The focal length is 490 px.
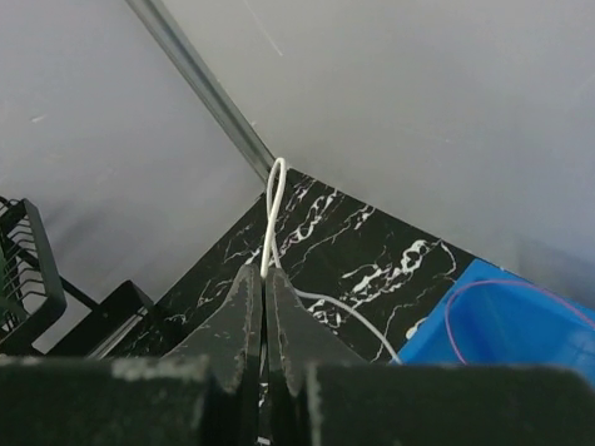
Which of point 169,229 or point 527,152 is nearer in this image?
point 527,152

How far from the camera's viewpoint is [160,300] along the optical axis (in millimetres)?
685

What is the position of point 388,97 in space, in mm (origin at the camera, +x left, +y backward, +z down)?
(-70, -378, -96)

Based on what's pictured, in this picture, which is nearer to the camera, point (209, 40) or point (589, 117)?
point (589, 117)

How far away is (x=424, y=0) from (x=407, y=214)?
302 millimetres

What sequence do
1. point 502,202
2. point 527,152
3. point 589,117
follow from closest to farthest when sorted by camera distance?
point 589,117 < point 527,152 < point 502,202

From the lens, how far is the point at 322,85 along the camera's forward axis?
0.442 m

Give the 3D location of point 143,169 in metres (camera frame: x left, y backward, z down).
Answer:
(0.214, -0.667, -0.074)

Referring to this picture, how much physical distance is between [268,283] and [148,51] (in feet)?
1.869

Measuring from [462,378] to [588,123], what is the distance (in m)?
0.271

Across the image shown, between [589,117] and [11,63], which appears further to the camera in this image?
[11,63]

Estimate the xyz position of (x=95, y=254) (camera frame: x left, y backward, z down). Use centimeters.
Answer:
(28.2, -67.1, 4.5)

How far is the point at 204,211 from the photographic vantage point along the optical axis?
744 millimetres

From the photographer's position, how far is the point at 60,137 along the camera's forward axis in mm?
592

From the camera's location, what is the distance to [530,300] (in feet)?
1.074

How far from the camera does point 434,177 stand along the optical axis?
1.407ft

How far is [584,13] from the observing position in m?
0.213

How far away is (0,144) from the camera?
1.826 feet

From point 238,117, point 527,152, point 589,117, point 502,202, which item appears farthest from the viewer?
point 238,117

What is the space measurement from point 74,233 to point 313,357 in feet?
2.094

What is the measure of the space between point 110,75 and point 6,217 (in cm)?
21.2

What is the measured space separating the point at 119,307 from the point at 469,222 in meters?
0.472

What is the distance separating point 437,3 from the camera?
26.7cm
